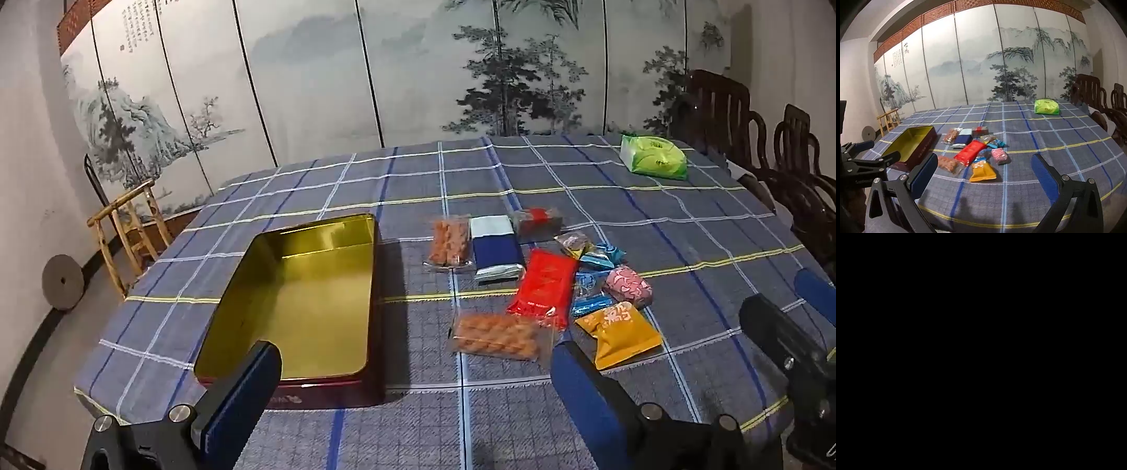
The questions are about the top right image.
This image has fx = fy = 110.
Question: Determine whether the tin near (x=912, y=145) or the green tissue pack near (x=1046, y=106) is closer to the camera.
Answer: the tin

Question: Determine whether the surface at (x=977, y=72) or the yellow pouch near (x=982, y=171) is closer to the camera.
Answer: the yellow pouch near (x=982, y=171)

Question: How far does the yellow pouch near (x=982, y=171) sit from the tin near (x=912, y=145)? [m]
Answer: ~0.370 meters

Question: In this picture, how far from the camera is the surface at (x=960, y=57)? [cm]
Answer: ~110.7 centimeters

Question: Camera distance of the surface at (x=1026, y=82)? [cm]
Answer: ~114.2 centimeters

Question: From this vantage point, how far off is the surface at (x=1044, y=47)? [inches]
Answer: ~36.4 inches

